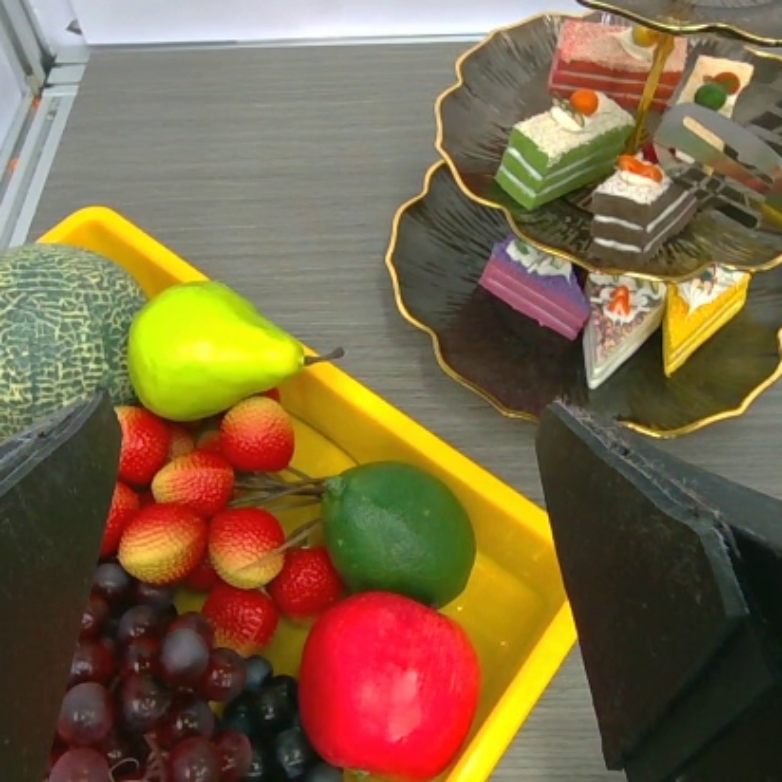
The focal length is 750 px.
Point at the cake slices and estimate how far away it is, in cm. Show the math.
Position in the image: (560, 147)
Opposite edges: (500, 184), (627, 112)
Size in pixels = √((627 − 500)² + (184 − 112)²) = 146 px
True size ≈ 6.9 cm
Depth = focal length × true size ÷ size in pixels = 750 × 6.9 ÷ 146 = 35.4 cm
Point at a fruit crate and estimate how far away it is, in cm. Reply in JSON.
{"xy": [538, 631], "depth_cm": 34.5}
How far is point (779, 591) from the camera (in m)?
0.071
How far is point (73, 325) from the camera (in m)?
0.362
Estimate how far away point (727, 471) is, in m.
0.416
